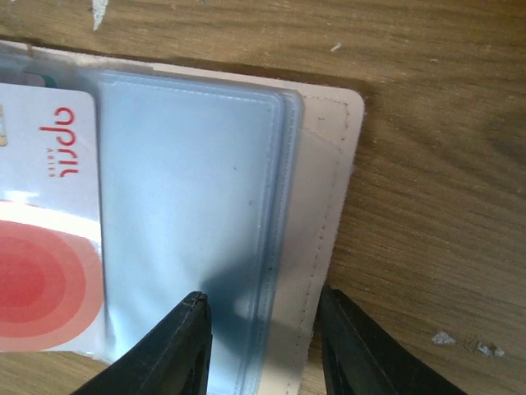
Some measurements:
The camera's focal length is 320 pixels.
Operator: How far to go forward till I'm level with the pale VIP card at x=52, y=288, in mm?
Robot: about 7 mm
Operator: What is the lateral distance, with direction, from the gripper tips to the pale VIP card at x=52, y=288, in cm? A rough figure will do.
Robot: 7 cm to the left
